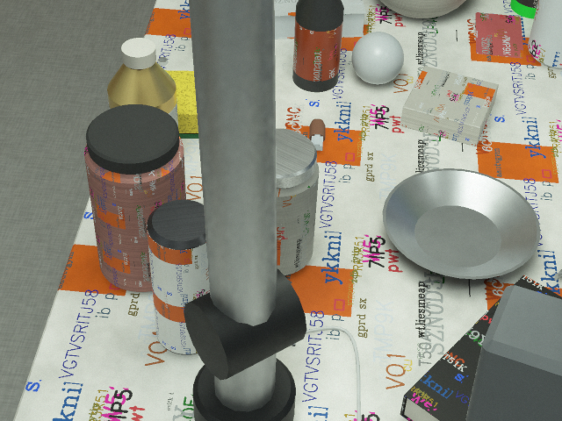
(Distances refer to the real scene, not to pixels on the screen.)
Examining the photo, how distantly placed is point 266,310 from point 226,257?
0.060 m

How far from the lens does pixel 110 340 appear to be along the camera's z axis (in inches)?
33.22

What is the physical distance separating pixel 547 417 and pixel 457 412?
385 mm

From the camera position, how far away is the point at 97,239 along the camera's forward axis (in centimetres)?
86.2

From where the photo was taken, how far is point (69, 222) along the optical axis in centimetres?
185.7

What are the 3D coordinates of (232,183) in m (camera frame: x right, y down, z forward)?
(-0.029, -0.016, 0.604)

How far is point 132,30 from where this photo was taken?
230.6 centimetres

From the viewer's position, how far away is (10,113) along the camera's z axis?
2.078m

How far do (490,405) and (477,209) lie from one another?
1.891ft

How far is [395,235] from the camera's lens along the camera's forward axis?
915mm

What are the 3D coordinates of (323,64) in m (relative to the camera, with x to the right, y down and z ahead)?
(0.045, -0.155, 1.071)

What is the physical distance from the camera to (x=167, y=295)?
2.568 ft

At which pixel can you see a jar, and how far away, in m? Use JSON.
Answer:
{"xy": [131, 186], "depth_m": 0.788}

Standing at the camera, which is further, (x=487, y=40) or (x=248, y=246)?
(x=487, y=40)

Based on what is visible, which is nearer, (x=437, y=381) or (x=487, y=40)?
(x=437, y=381)

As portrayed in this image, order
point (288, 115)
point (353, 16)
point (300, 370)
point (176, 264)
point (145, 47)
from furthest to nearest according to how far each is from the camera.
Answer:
point (353, 16) > point (288, 115) > point (145, 47) > point (300, 370) > point (176, 264)

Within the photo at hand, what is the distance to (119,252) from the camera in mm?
844

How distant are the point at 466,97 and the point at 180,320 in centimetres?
42.6
